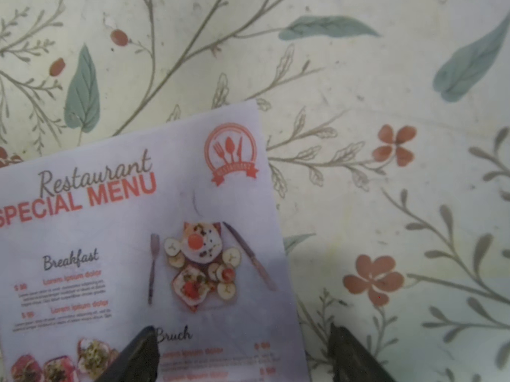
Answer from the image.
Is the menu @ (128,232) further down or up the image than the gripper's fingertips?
up
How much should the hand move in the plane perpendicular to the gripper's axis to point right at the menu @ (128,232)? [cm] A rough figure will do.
5 to the left and 3 up
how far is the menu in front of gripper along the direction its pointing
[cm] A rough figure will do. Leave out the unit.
3
